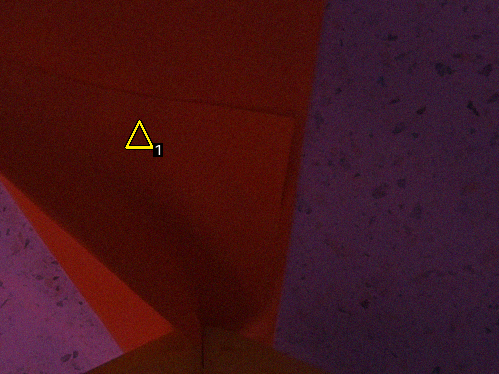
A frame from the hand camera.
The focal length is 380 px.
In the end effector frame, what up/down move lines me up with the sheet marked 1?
Approximately 0.045m up.
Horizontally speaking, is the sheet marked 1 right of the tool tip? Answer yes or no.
No
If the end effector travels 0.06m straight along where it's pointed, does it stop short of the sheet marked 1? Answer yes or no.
No
